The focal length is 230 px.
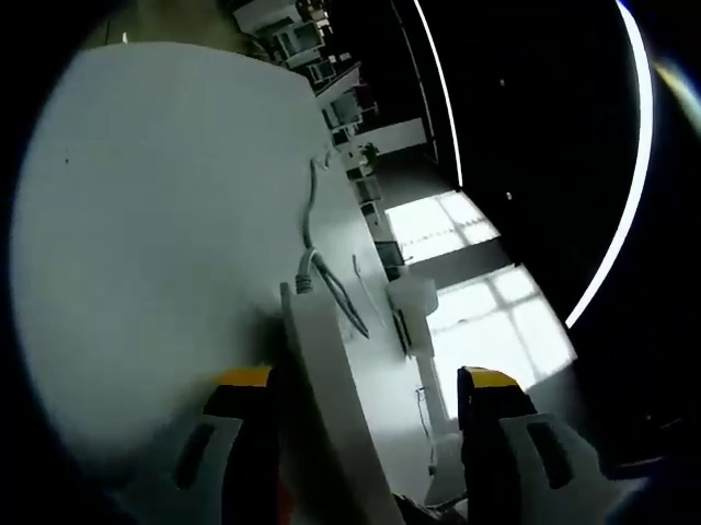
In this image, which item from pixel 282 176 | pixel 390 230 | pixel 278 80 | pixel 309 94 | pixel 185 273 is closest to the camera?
pixel 185 273

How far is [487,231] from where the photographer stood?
372.0 cm

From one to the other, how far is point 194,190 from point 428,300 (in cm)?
142.0

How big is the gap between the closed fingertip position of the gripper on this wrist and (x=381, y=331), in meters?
0.510

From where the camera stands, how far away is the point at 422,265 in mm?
3615

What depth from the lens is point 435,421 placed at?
2070mm

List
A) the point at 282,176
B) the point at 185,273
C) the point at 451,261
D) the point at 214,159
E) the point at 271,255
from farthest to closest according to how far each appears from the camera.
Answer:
1. the point at 451,261
2. the point at 282,176
3. the point at 271,255
4. the point at 214,159
5. the point at 185,273

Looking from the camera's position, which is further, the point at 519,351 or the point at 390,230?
the point at 390,230

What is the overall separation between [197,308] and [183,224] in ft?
0.143

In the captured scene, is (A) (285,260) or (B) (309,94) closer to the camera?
(A) (285,260)

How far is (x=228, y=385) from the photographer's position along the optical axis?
8.1cm

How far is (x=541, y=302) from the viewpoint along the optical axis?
251.5 centimetres

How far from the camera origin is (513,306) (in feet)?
8.723

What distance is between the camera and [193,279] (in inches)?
3.53

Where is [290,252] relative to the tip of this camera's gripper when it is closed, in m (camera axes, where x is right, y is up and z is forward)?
(-0.071, 0.061, 0.093)

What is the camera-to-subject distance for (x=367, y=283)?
62.5 cm

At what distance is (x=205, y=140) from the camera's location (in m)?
0.112

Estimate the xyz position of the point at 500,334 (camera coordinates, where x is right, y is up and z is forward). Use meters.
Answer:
(1.725, -0.916, 2.506)

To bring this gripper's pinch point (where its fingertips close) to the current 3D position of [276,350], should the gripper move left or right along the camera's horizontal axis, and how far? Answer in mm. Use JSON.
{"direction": "left", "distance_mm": 59}

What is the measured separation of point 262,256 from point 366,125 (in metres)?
6.396

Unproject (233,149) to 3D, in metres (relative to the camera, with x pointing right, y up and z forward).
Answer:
(-0.108, 0.093, 0.149)

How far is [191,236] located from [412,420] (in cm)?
80.6

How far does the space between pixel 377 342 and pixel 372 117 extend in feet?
21.184

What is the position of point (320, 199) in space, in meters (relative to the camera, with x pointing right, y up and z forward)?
(-0.081, 0.113, 0.393)

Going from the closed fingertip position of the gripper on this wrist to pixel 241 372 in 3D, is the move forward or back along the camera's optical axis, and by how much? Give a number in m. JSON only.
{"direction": "back", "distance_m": 0.033}

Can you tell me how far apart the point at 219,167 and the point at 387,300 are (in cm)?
94.3
